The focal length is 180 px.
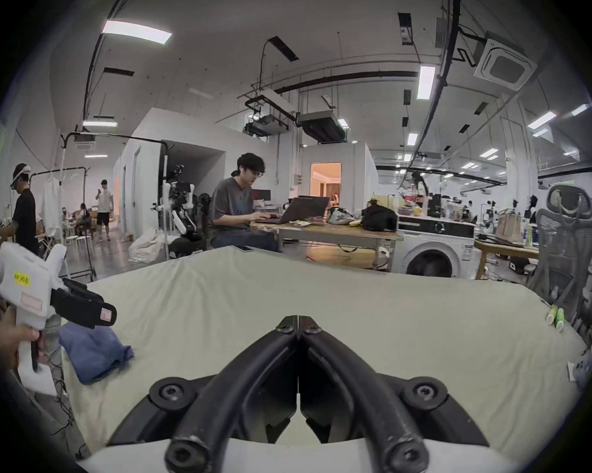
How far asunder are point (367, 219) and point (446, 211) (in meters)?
0.619

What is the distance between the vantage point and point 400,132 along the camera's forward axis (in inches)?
234.90

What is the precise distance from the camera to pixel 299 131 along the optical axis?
5.904m

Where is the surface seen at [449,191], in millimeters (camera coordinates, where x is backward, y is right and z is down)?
(-5528, 6189, -1840)

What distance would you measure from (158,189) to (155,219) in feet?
2.181

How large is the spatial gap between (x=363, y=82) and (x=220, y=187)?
238.54 inches

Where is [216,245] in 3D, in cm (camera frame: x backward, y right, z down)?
(-140.3, -64.6, 7.1)

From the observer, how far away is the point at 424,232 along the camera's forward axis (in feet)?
3.270

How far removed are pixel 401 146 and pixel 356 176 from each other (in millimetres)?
2983

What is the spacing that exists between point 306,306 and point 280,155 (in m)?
6.254

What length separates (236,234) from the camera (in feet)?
4.628

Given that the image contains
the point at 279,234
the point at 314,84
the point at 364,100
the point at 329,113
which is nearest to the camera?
the point at 279,234

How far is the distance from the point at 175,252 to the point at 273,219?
77.04 inches

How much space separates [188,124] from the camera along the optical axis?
133.13 inches

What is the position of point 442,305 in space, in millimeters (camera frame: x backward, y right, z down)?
(-477, 517, 242)

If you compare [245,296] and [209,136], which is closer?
[245,296]

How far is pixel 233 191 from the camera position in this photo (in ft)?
4.817

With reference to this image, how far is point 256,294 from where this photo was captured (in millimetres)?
583

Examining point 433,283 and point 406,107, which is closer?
point 433,283

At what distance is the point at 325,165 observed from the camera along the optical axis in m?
6.144

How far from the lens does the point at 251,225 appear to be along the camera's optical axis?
1246mm

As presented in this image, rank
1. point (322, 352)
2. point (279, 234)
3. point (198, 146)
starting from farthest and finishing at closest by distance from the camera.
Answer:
point (198, 146) > point (279, 234) > point (322, 352)

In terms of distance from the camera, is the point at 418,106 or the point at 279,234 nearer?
the point at 279,234
